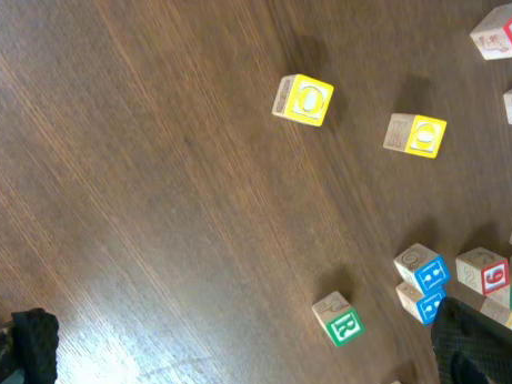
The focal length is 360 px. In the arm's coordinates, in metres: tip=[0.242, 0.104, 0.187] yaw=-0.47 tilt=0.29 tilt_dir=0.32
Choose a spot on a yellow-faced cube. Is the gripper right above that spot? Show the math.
Yellow-faced cube: at (301, 104)
Going straight down, the gripper lands at: (180, 180)
Error right in the image ≈ 0.085 m
Error up in the image ≈ 0.059 m
Image right, in the arm's axes = (cos(yaw), sin(yaw)) = (cos(-0.47), sin(-0.47)) = (0.892, -0.453)
Image up, in the arm's axes = (-sin(yaw), cos(yaw)) = (0.453, 0.892)
Move = error right · image right + error up · image up = 0.085 · (0.892, -0.453) + 0.059 · (0.453, 0.892) = (0.103, 0.014) m
Target = tip + move = (0.242, 0.104) + (0.103, 0.014) = (0.345, 0.118) m
Distance to move = √(0.103² + 0.014²) = 0.104 m
Lined up (within 0.02 m)? 0.104 ≥ 0.02, so no
